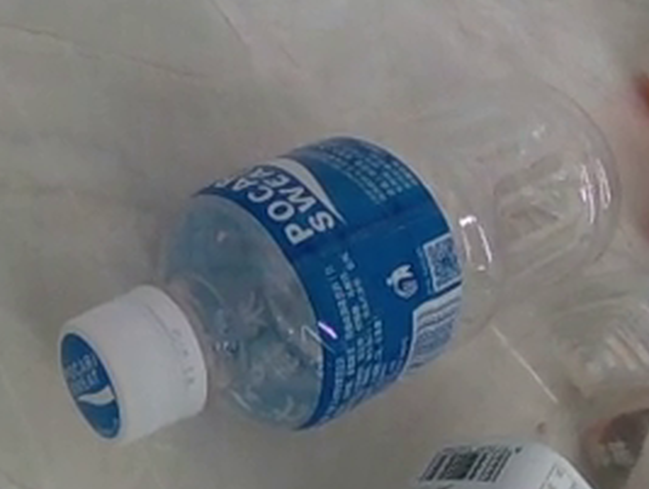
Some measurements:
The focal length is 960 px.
Q: Give the depth of the blue-labelled bottle seen at (x=339, y=278) relative to the camera. Use metres. Number only.
A: 0.210
Q: From the spot at pixel (x=268, y=259), how far is the blue-labelled bottle seen at (x=339, y=278)? Use metres. Number only.
A: 0.016
Q: Give the depth of the spot at pixel (x=504, y=190) relative to the camera. Use metres. Number only.
A: 0.257
Q: how about the spot at pixel (x=168, y=176), is it farther than 0.4 m from the camera
Return a boolean.
A: false
Q: What distance separates the spot at pixel (x=416, y=69) from the spot at pixel (x=504, y=190)? Use metres. Number only.
A: 0.094
Q: How far is the spot at pixel (x=416, y=69) from where the picture was taken? Use metres. Number only.
A: 0.337
Q: What is the Euclidean distance between the spot at pixel (x=640, y=271) and the spot at pixel (x=448, y=434)? Use metres. Number only.
A: 0.120
Q: What depth does the camera see the spot at pixel (x=268, y=259) at? Use metres. Number only.
A: 0.210
